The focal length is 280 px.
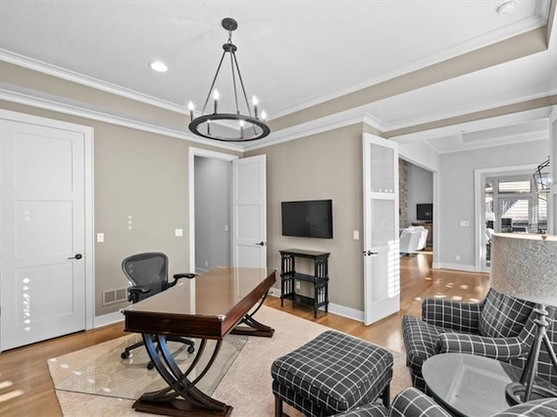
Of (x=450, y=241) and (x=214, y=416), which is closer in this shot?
(x=214, y=416)

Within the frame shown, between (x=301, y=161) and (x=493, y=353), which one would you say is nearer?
(x=493, y=353)

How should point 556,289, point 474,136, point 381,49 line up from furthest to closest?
1. point 474,136
2. point 381,49
3. point 556,289

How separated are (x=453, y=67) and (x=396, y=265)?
254cm

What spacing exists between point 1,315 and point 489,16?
5.15 m

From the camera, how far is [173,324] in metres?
1.82

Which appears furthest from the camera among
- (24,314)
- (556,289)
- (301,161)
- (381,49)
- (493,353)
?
(301,161)

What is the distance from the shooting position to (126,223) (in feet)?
12.6

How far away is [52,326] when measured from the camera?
3252 mm

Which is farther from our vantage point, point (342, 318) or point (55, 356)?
point (342, 318)

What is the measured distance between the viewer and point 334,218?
3.97 metres

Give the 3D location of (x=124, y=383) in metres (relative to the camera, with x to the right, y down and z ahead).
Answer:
(-1.26, 1.43, 2.36)

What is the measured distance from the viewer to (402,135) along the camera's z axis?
388 centimetres

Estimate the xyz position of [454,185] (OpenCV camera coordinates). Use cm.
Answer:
(420, -55, 665)

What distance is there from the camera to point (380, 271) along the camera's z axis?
3.75 m

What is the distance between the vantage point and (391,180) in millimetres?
3850

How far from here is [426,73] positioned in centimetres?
275

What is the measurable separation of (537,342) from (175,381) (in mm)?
2104

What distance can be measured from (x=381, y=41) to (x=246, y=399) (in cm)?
312

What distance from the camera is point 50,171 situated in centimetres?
327

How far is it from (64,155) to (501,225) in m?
8.45

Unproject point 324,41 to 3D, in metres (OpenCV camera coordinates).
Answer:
(0.40, -1.46, 2.48)

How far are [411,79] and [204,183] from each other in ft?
15.3
